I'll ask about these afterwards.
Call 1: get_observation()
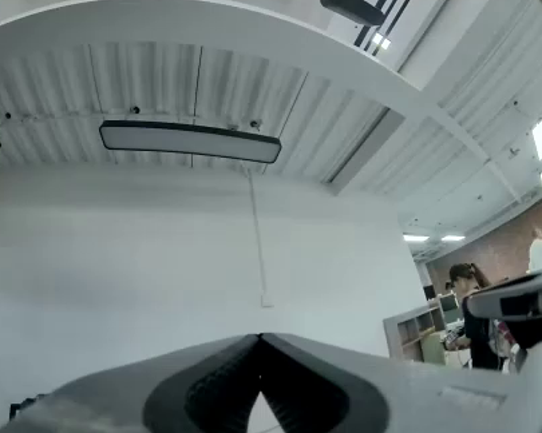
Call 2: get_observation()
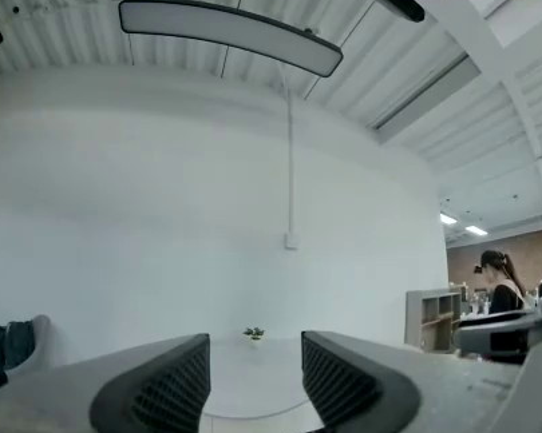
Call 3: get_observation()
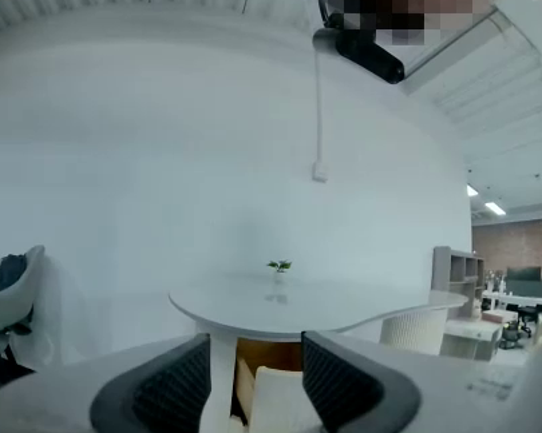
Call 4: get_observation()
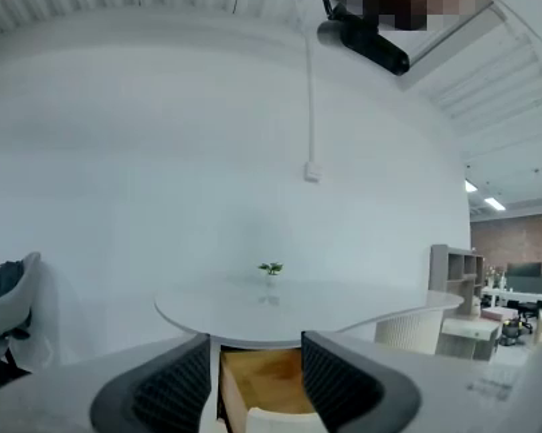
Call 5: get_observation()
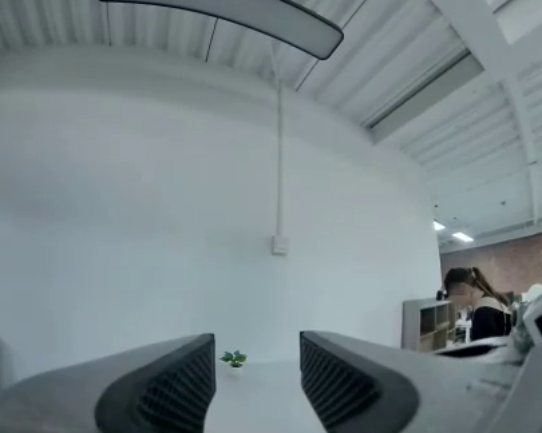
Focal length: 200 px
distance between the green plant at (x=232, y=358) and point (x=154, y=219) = 67cm
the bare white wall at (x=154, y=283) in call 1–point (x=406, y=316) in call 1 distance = 215cm
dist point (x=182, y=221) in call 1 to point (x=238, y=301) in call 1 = 75cm
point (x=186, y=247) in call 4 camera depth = 83cm
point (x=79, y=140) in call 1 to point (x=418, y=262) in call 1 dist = 785cm
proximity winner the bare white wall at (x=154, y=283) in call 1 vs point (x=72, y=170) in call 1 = the bare white wall at (x=154, y=283) in call 1
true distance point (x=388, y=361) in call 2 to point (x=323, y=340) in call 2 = 4cm
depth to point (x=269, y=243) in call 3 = 94cm
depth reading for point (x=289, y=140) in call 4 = 107cm
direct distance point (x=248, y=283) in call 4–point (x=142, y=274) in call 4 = 47cm
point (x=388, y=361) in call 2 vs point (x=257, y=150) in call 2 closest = point (x=388, y=361) in call 2
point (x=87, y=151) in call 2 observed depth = 91cm
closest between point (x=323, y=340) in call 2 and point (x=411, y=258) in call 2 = point (x=323, y=340) in call 2
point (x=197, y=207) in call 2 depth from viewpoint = 106cm
